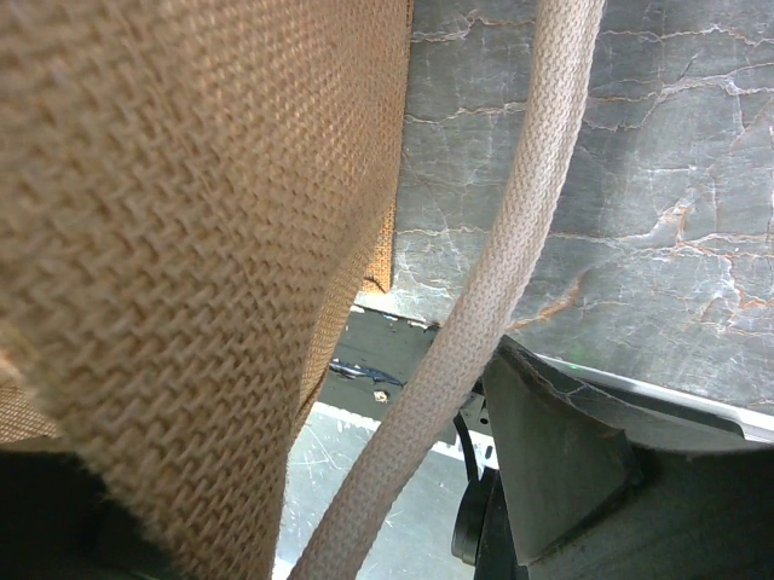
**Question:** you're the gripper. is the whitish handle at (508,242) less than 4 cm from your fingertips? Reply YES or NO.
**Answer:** NO

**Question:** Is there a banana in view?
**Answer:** No, there is no banana in view.

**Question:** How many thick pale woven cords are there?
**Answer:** One

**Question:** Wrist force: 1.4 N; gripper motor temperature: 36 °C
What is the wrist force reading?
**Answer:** 1.4 N

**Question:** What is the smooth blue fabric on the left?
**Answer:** It's coarse brown woven fabric, not smooth blue.

